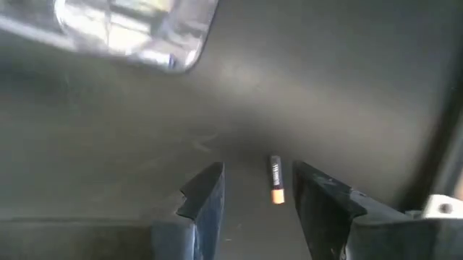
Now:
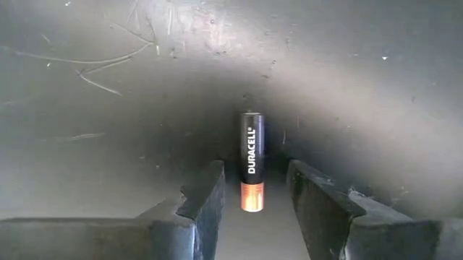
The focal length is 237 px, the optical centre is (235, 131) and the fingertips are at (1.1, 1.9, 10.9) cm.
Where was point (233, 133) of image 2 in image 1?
[266, 167]
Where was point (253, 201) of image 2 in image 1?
[278, 196]
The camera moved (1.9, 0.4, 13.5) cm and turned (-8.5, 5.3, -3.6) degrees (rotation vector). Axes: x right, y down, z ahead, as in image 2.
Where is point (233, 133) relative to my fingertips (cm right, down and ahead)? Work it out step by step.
Same point in image 1: (266, 167)
Lens distortion: too large to triangulate
Estimated depth ≈ 10.4 cm
Right of the camera = (x - centre x) · depth / focal length = (233 - 235) · 10.4 / 237 = -0.1 cm
Down from the camera = (y - centre y) · depth / focal length = (133 - 131) · 10.4 / 237 = 0.1 cm
Offset = (right, down, depth) - fingertips = (-0.1, 0.1, 10.4) - (1.1, 1.9, 10.9) = (-1.2, -1.8, -0.5) cm
Between the fingers? maybe
